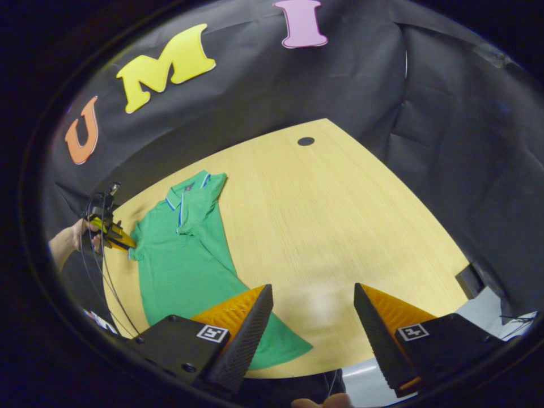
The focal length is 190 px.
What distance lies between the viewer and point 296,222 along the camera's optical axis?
343 millimetres

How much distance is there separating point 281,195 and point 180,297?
338 millimetres

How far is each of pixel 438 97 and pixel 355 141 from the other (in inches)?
16.43

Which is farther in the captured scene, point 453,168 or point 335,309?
point 453,168

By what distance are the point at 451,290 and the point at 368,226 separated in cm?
21.5

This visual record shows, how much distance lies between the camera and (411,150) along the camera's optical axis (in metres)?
0.590

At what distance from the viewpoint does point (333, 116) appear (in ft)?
1.971

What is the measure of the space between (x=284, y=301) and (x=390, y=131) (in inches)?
33.26

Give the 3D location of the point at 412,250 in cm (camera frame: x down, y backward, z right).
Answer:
(9.0, -22.9, 23.0)

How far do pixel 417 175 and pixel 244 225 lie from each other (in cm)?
77.2

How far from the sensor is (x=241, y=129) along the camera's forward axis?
23.43 inches

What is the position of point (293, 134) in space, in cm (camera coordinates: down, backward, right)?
(-27.4, -59.0, 6.5)

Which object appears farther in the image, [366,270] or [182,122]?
[182,122]

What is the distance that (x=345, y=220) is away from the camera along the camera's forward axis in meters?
0.313

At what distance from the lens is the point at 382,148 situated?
71.7cm

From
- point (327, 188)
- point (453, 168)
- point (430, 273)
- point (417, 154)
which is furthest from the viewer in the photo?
point (417, 154)

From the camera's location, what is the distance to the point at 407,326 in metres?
0.052

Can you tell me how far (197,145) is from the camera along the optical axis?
0.597 meters

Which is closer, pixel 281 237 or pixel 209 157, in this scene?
pixel 281 237

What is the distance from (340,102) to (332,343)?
77.9 centimetres

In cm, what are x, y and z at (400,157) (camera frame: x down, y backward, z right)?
(-25.6, -67.1, 58.4)

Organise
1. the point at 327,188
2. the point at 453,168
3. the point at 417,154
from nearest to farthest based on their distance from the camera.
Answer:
the point at 327,188 < the point at 453,168 < the point at 417,154

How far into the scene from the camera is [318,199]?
1.203ft
